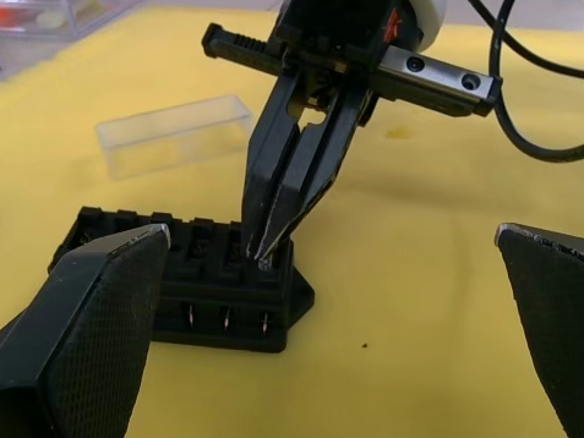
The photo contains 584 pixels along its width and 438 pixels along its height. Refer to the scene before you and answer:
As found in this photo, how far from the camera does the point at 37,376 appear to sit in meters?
0.056

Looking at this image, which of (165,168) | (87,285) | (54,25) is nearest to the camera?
(87,285)

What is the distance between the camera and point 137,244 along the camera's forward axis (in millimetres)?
85

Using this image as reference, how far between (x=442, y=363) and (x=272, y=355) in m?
0.062

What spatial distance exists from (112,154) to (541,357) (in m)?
0.267

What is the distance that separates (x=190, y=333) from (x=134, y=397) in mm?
98

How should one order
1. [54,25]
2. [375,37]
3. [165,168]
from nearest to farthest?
[375,37]
[165,168]
[54,25]

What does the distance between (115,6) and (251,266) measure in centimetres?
55.7

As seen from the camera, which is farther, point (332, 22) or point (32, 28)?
point (32, 28)

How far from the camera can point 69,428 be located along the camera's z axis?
61 millimetres

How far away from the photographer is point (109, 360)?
0.071 metres

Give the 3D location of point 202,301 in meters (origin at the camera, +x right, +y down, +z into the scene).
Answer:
(-0.033, 0.030, 0.174)

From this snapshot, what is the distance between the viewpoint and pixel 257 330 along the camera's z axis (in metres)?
0.180

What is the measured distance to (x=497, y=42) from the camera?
0.806ft

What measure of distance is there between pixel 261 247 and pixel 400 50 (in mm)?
86

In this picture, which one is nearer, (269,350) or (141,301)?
(141,301)

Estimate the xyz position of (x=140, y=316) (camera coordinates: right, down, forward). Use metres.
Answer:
(-0.027, 0.017, 0.085)

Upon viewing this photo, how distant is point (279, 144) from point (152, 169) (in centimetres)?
13.3

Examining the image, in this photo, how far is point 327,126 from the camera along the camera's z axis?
17.2cm

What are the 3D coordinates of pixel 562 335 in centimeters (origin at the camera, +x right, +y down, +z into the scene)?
(4.5, 1.9, 8.0)

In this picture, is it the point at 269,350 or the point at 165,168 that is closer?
the point at 269,350

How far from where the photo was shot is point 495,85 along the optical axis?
0.539 ft

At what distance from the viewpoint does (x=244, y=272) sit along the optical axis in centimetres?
17.8
